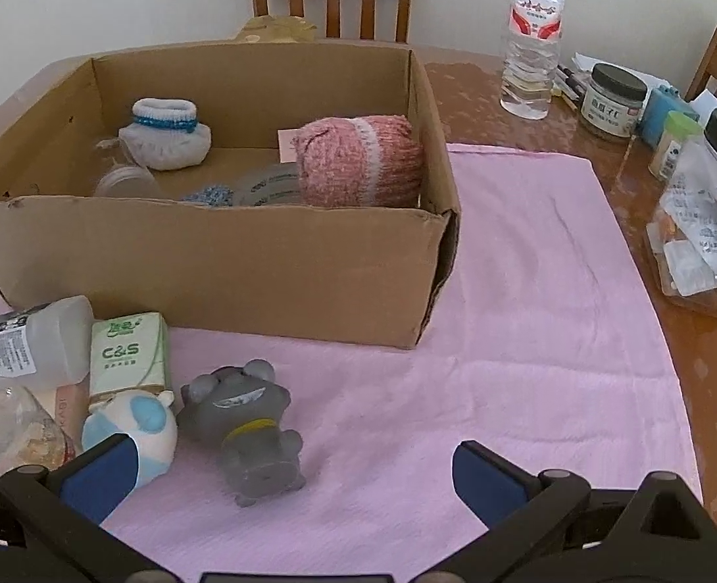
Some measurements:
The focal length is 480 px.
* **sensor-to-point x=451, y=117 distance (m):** 0.501
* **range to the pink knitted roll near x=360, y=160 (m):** 0.254
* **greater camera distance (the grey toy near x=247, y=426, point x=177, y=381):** point x=177, y=381
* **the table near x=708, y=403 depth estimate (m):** 0.277
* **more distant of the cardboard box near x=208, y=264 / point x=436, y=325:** point x=436, y=325
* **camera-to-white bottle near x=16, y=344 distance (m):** 0.207
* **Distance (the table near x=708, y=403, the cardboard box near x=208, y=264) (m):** 0.342
